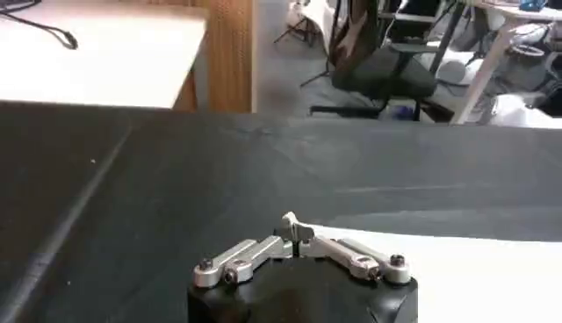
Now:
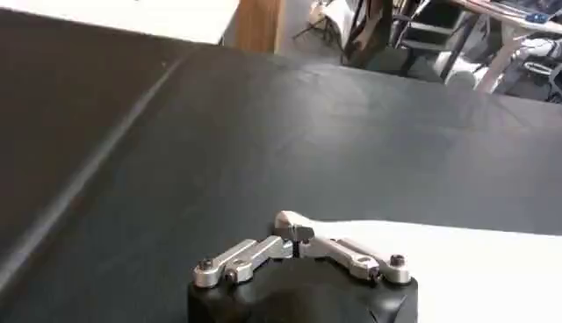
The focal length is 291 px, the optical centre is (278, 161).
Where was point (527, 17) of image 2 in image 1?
[521, 6]
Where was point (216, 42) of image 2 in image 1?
[170, 105]
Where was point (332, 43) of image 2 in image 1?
[315, 44]
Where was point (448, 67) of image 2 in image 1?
[437, 59]
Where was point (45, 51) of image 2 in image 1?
out of view
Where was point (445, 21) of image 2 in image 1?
[427, 7]
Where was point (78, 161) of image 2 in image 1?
out of view
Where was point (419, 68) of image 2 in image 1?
[411, 71]
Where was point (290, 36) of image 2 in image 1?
[269, 41]
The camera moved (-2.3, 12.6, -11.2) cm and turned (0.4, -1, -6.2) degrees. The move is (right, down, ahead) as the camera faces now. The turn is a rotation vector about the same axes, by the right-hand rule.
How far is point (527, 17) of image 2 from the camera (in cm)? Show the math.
Same point in image 1: (521, 6)
Lens distortion: small
With the camera's turn undone = (521, 6) rotated by (-0.4, 1, 6.2) degrees = (544, 34)
Disparity in x = 544 - 527 = 17 px
Pixels from centre = 544 - 278 = 266 px
Depth = (focal length × move right - pixels from centre × move ahead) / disparity = (291 × (-2.3) - 266 × (-11.2)) / 17 = (-669.3 - (-2979.2)) / 17 = 2309.9 / 17 = 135.9 cm
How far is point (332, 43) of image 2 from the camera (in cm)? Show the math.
Same point in image 1: (315, 44)
Lens distortion: small
With the camera's turn undone = (315, 44) rotated by (-0.4, 1, 6.2) degrees = (332, 51)
Disparity in y = 51 - 43 = 8 px, too small to triangulate
Depth by eye ≈ 332.7 cm
